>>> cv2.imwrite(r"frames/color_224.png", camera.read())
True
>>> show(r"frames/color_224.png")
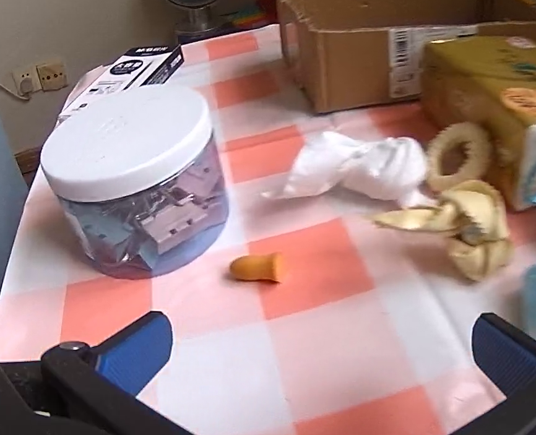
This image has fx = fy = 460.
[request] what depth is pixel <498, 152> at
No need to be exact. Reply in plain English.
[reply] Somewhere near 0.24 m.
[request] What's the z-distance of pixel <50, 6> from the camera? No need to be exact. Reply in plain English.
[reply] I'd estimate 1.13 m.
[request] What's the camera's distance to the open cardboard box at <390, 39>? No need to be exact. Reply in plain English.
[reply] 0.31 m or so.
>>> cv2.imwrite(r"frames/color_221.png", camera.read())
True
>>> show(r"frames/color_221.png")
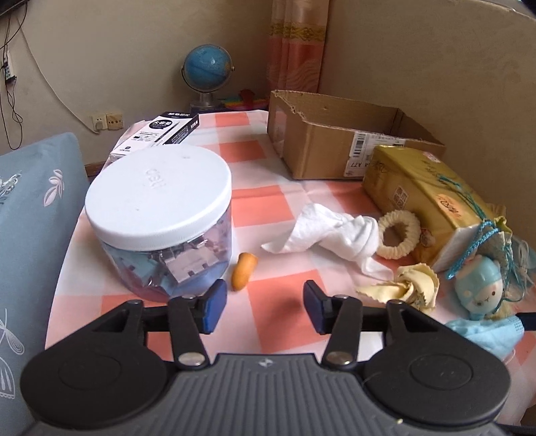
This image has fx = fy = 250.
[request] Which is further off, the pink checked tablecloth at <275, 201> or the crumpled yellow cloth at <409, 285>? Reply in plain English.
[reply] It's the pink checked tablecloth.
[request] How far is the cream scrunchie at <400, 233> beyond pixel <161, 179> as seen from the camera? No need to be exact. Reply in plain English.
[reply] 0.06 m behind.
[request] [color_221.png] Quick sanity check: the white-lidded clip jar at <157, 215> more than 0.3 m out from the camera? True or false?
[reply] false
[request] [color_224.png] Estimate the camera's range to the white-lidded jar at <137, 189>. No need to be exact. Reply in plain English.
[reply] Around 0.21 m.
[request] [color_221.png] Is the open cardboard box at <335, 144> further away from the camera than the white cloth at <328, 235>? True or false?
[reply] true
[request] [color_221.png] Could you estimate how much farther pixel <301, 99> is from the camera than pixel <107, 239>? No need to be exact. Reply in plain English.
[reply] Estimated 0.22 m.
